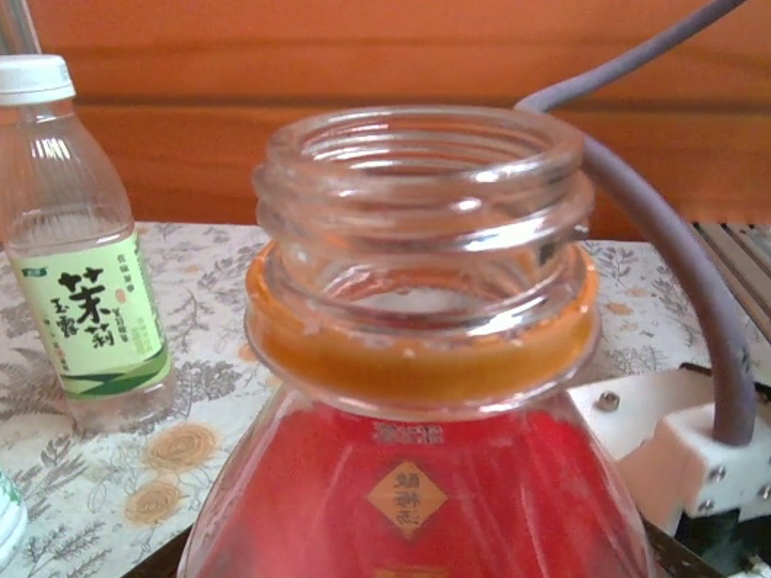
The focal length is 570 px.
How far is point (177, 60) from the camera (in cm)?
60.2
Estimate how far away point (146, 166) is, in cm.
66.9
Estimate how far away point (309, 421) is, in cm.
8.3
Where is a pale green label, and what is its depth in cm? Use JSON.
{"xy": [92, 303], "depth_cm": 29.3}
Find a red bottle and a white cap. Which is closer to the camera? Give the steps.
Red bottle: pixel (419, 526), depth: about 7.2 cm
White cap: pixel (8, 79), depth: about 24.4 cm
Compare the depths: 7.2 < 24.4
Closer to the camera: red bottle
